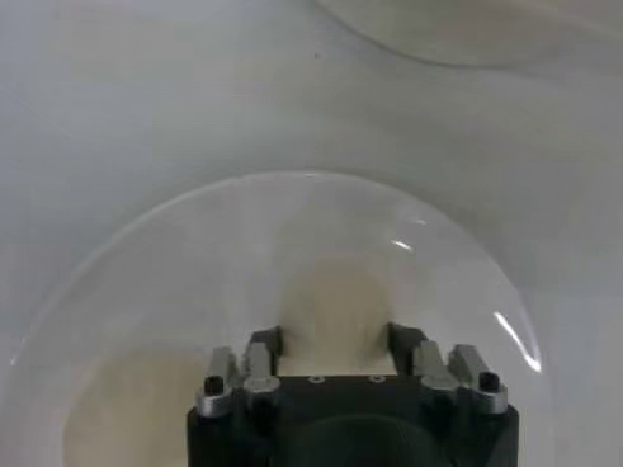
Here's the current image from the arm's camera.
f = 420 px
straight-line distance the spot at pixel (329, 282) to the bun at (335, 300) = 0.015 m.
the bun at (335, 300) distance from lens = 0.258 m.
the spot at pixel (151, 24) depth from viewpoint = 0.237 m.
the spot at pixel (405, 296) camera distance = 0.253 m.
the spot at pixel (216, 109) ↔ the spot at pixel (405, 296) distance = 0.157 m.
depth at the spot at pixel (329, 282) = 0.251 m.
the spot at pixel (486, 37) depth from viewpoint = 0.274 m.
